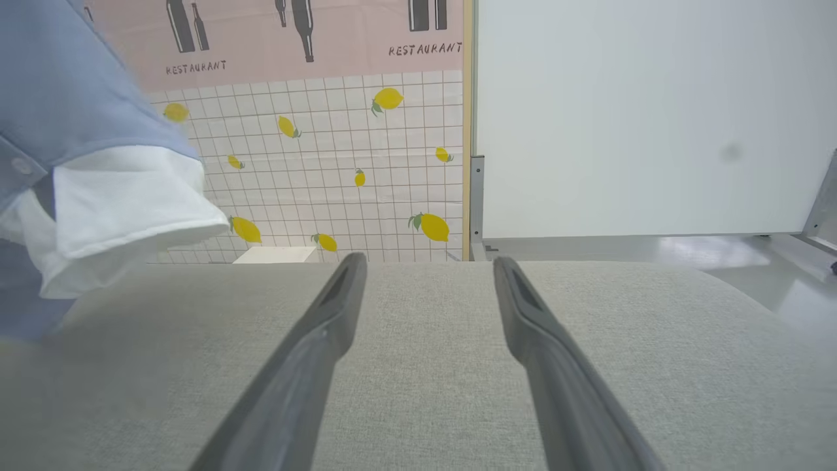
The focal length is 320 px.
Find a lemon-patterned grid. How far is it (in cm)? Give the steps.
Pixel: (286, 187)
Edge pixels: (305, 80), (306, 244)
Size in the image = √((306 − 305)² + (244 − 80)²) = 164 px
Actual size ≈ 46.8 cm
Depth = focal length × actual size ÷ size in the image = 320 × 46.8 ÷ 164 = 91.3 cm
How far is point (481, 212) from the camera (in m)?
1.09
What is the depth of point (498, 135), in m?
1.00
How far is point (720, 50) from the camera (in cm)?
86.0
